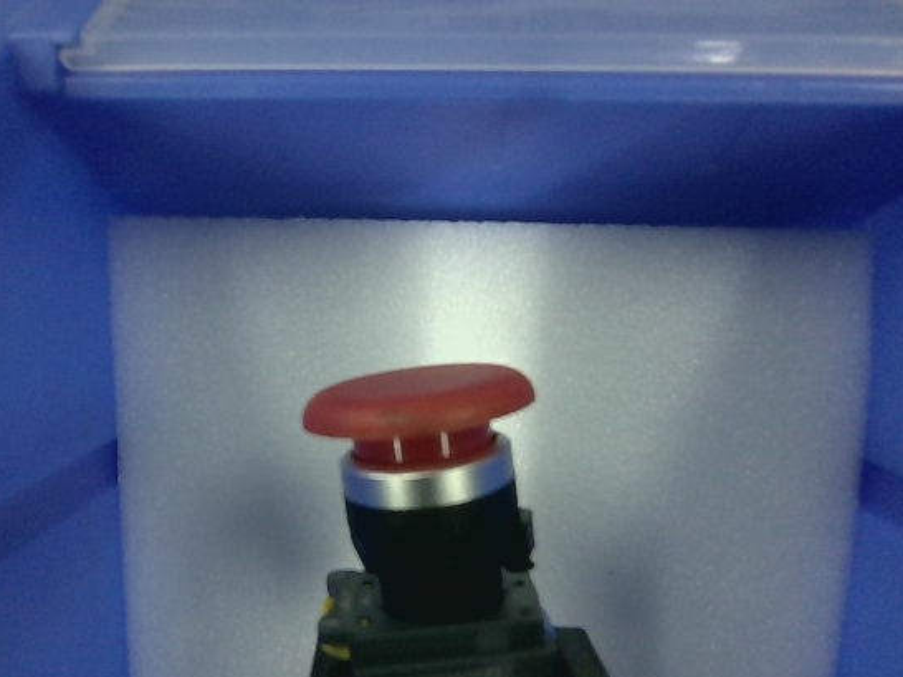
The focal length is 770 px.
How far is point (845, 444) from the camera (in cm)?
17.8
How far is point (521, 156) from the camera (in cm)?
15.2
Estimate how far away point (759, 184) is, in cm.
15.9
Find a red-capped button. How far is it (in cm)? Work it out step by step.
Position in the image: (415, 417)
Opposite edges: (305, 428), (519, 408)
Span in the image = sqrt((519 - 305)^2 + (428 - 408)^2) = 215 px
Actual span ≈ 3.9 cm
Distance = focal length * actual span / span in the image = 770 * 3.9 / 215 = 14.0 cm
